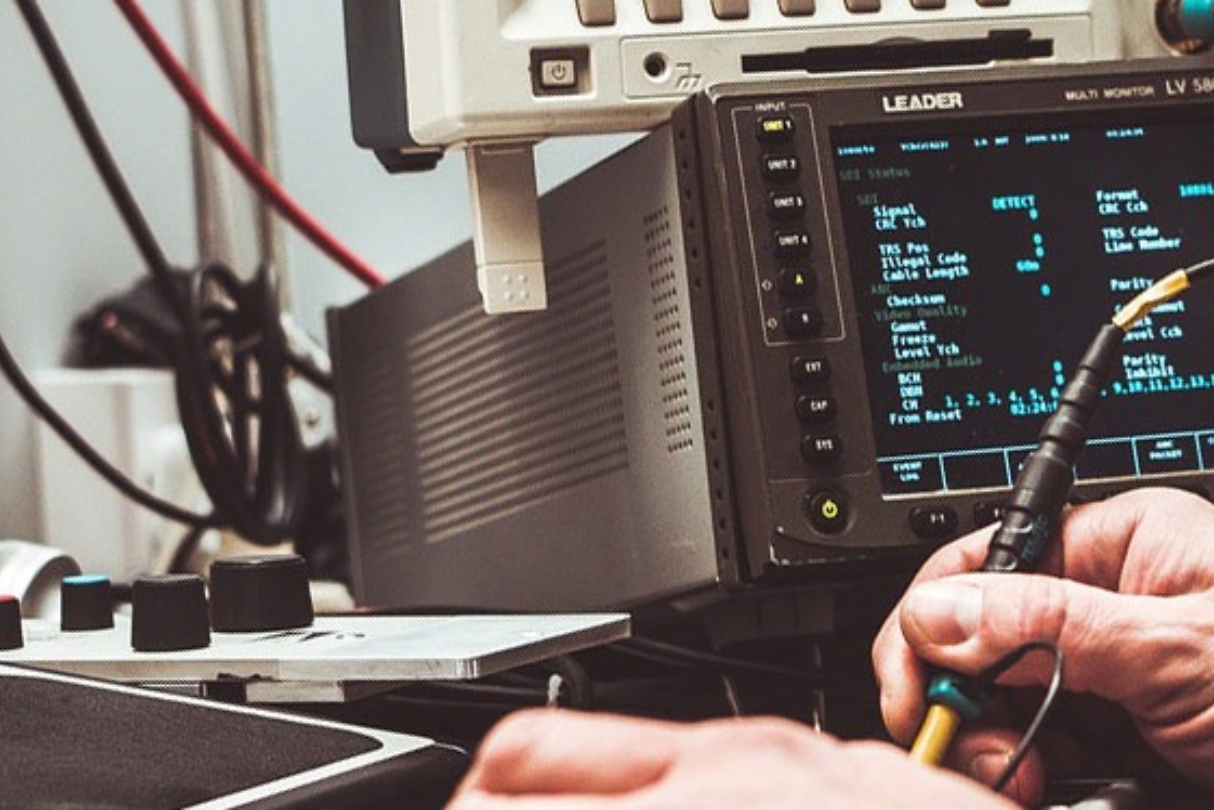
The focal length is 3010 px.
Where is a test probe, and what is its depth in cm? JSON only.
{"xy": [1037, 518], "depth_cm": 67.7}
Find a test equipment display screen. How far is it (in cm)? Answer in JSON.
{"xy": [1052, 273], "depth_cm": 78.0}
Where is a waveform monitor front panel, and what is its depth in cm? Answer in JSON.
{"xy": [1037, 254], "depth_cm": 78.0}
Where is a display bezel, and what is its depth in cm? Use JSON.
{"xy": [1098, 122], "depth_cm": 78.9}
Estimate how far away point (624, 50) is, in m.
0.78
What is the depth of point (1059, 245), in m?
0.78
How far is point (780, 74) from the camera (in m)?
0.79
